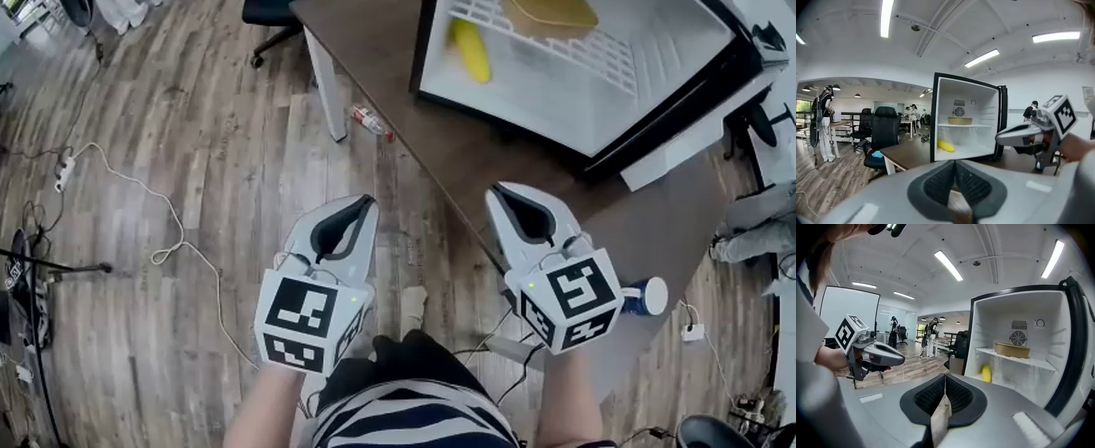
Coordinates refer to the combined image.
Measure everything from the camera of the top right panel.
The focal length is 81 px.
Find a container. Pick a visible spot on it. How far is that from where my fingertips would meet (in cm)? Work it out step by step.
Where the fingertips would meet: pixel (957, 157), depth: about 11.0 cm
Container: pixel (961, 121), depth: about 47.0 cm
Ahead = object depth - fingertip depth = 47.0 - 11.0 = 36.0 cm
Right of the fingertips: about 4.7 cm
Down from the fingertips: about -4.2 cm
Straight-line distance = sqrt(ahead^2 + right^2 + down^2) = sqrt(36.0^2 + 4.7^2 + (-4.2)^2) = 36.5 cm
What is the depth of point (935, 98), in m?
0.374
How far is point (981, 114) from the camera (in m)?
0.648
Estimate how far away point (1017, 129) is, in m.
0.192
